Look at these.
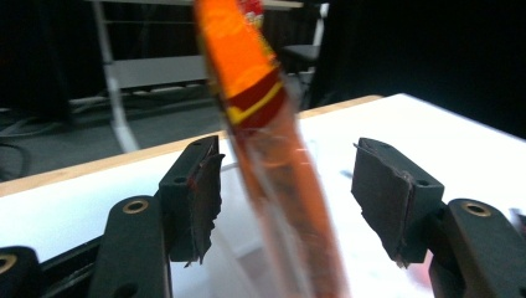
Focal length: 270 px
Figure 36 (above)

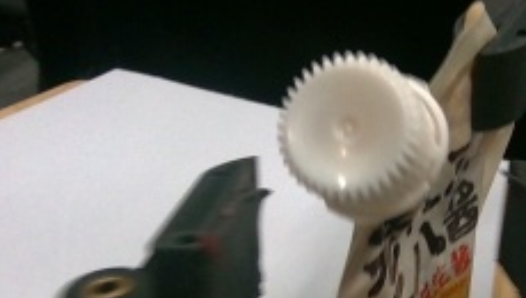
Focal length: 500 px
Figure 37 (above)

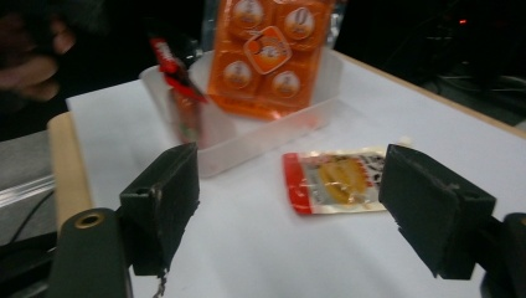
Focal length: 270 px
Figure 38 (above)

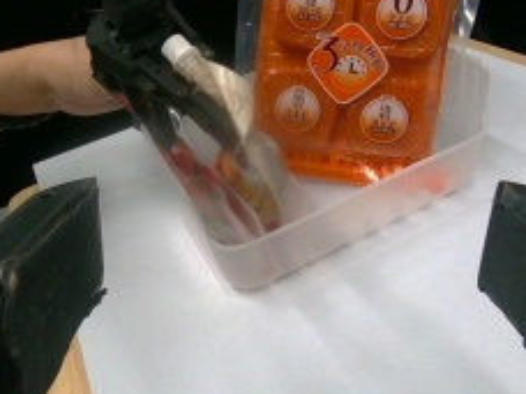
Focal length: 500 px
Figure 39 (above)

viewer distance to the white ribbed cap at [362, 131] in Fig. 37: 4 inches.
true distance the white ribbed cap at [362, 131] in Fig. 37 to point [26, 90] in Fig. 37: 91 inches.
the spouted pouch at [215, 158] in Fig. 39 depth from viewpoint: 13 inches.
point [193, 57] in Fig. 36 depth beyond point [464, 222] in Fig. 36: 63 inches.
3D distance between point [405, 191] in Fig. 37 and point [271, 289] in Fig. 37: 10 inches.
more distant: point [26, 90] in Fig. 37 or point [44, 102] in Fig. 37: Point [26, 90] in Fig. 37.
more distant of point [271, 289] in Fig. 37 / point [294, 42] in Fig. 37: Point [294, 42] in Fig. 37.
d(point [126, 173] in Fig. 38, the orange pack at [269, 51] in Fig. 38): 9 inches.
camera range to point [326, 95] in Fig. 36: 65 inches.
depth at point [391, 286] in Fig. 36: 9 inches.
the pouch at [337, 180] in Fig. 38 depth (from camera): 11 inches.
